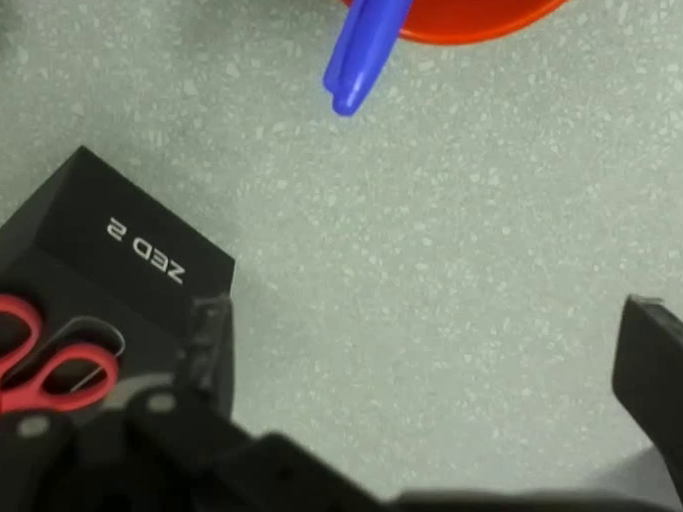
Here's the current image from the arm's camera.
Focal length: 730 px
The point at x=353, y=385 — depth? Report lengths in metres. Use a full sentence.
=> The distance from the camera to the point at x=353, y=385 is 0.454 m.
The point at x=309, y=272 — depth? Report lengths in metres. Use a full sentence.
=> The distance from the camera to the point at x=309, y=272 is 0.394 m.
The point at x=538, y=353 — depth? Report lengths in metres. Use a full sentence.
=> The distance from the camera to the point at x=538, y=353 is 0.433 m.
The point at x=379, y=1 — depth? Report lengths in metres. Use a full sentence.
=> The distance from the camera to the point at x=379, y=1 is 0.200 m.
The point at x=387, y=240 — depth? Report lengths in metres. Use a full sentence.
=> The distance from the camera to the point at x=387, y=240 is 0.379 m.
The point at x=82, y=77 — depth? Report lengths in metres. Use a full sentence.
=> The distance from the camera to the point at x=82, y=77 is 0.318 m.
